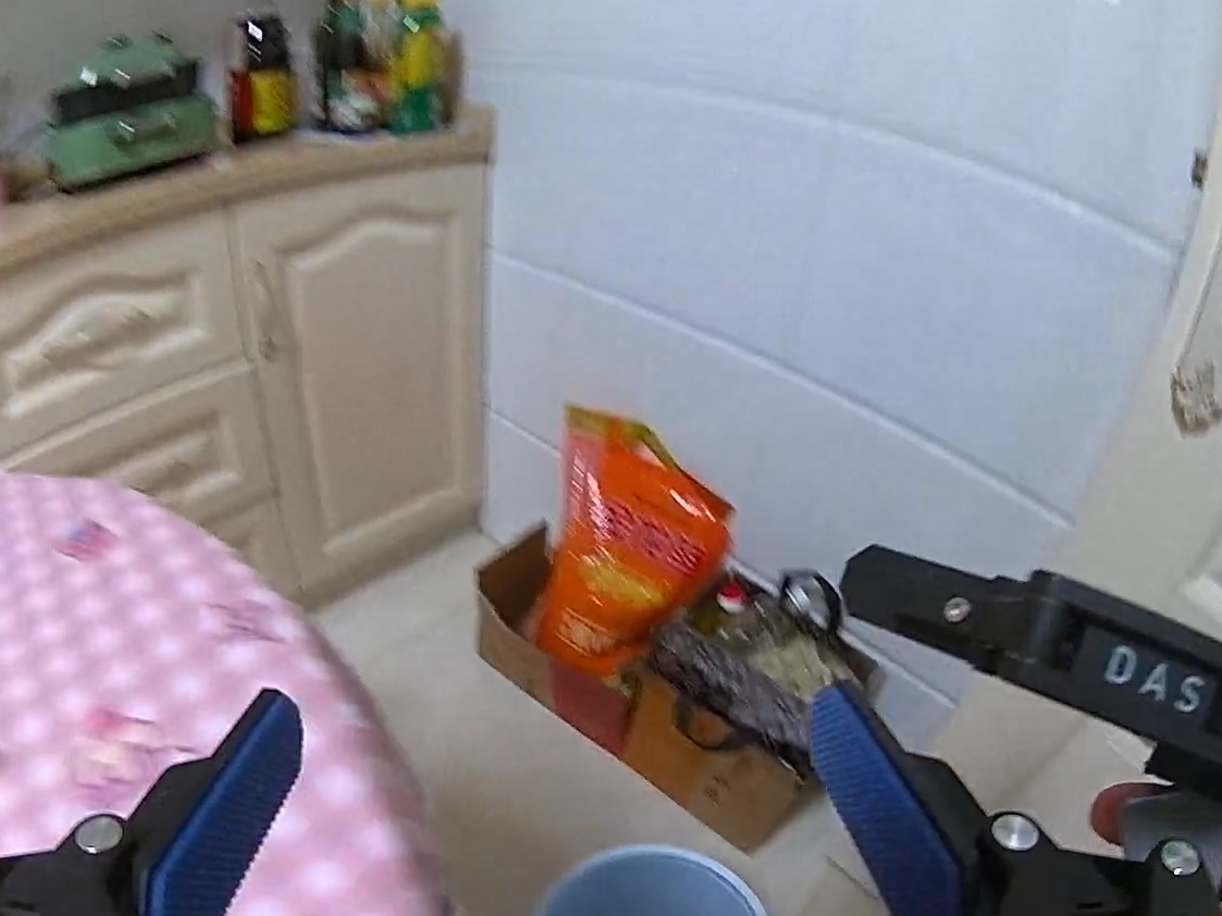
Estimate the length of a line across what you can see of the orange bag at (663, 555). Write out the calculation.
Real size: about 24.3 cm
Edges: (558, 540), (723, 564)
Apparent size = sqrt((723 - 558)^2 + (564 - 540)^2) = 167 px
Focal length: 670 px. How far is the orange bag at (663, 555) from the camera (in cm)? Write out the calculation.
Distance from the camera = focal length * real size / apparent size = 670 * 24.3 / 167 = 97.5 cm
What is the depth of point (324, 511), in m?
1.07
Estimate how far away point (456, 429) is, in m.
1.20
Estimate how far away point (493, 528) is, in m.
1.36
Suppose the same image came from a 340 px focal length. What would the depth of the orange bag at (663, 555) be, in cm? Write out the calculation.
Distance from the camera = focal length * real size / apparent size = 340 * 24.3 / 167 = 49.5 cm
